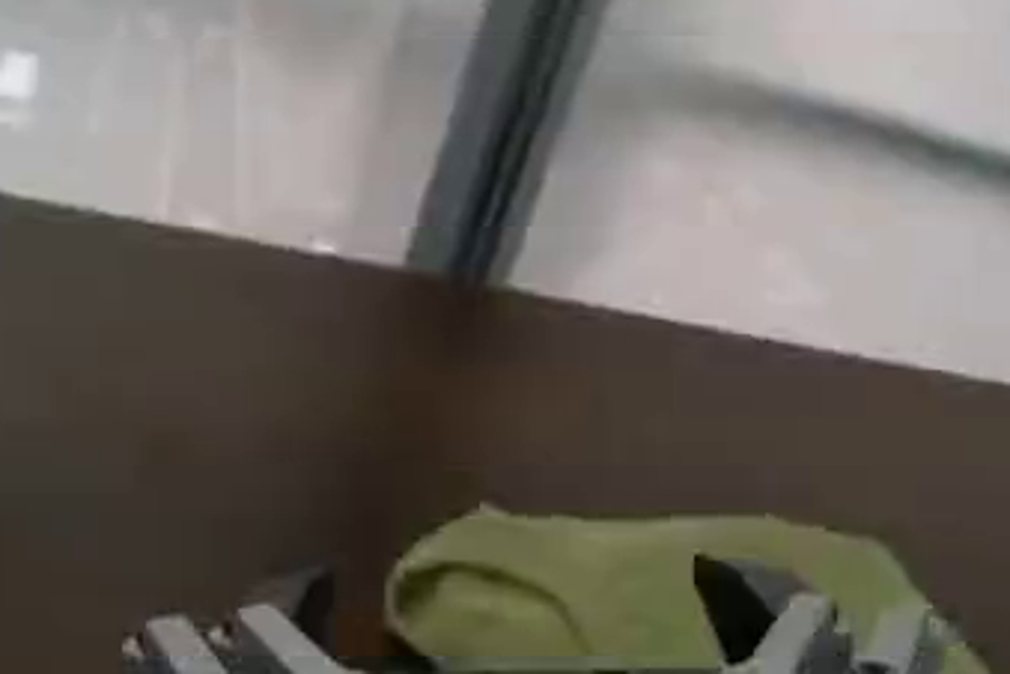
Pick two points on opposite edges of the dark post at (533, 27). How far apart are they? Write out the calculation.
True span: about 9.4 cm
Edges: (484, 9), (590, 49)
Apparent span = sqrt((590 - 484)^2 + (49 - 9)^2) = 113 px
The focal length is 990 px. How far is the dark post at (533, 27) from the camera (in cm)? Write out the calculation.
Distance = focal length * true span / apparent span = 990 * 9.4 / 113 = 82.4 cm
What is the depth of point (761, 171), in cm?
90.6
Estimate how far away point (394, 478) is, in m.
0.487
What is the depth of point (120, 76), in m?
0.757
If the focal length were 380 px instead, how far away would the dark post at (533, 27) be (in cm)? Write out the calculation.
Distance = focal length * true span / apparent span = 380 * 9.4 / 113 = 31.6 cm
